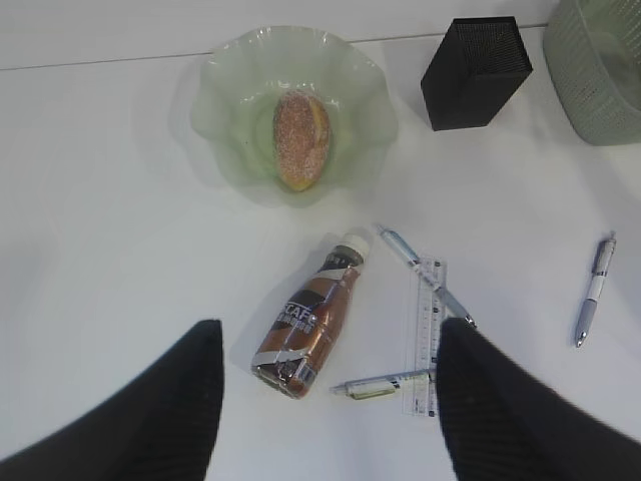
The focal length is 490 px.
The spot at pixel (144, 416) appears at a camera distance of 78 mm.
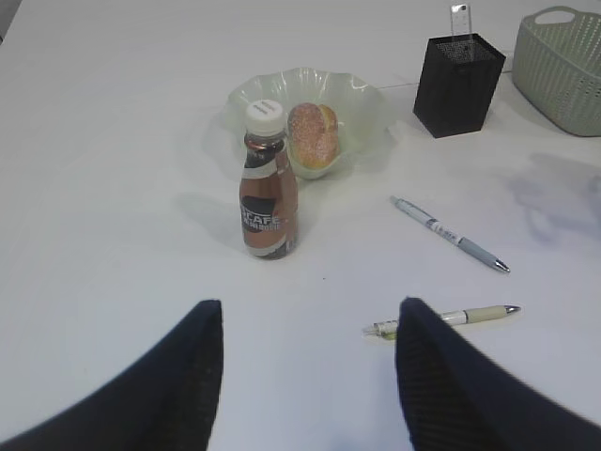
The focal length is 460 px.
The spot at pixel (505, 223) appears at a camera distance of 519 mm.
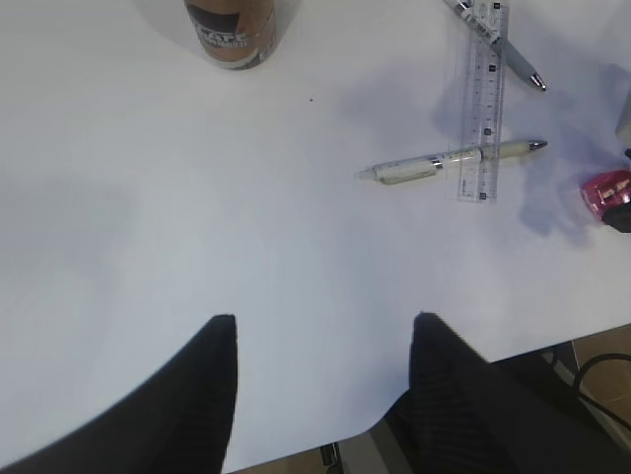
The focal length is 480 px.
The spot at pixel (285, 145) appears at a camera distance of 375 mm.
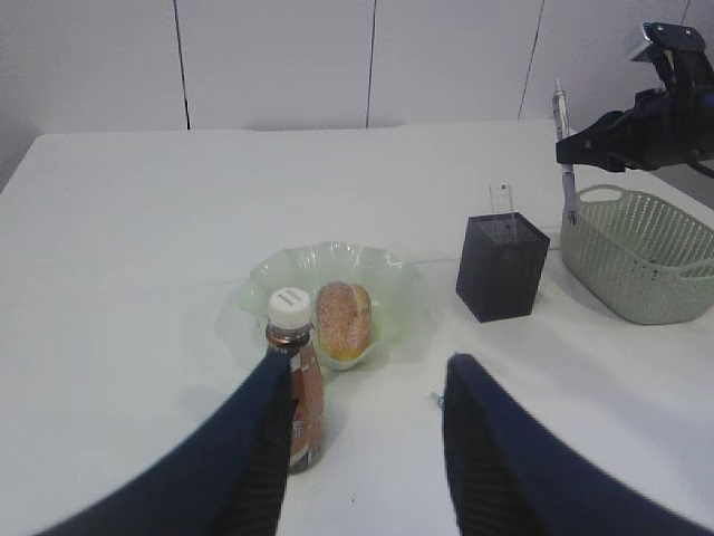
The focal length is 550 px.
The spot at pixel (161, 60) appears at a camera distance of 1109 mm.
